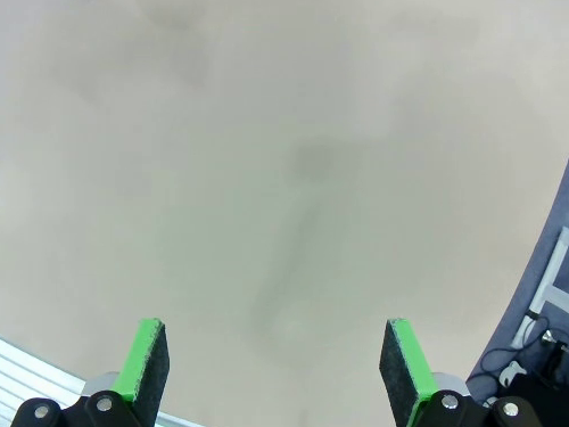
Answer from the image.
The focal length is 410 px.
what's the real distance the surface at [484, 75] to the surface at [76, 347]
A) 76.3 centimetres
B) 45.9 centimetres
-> B
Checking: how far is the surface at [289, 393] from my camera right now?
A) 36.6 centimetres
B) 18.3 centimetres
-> A
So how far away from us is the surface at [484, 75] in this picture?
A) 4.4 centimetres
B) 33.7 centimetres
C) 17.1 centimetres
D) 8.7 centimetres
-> B
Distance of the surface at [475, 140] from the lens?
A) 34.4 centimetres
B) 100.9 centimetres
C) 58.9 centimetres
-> A
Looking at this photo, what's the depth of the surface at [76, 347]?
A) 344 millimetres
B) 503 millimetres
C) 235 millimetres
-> A
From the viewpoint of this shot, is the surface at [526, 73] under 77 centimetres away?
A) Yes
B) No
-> A
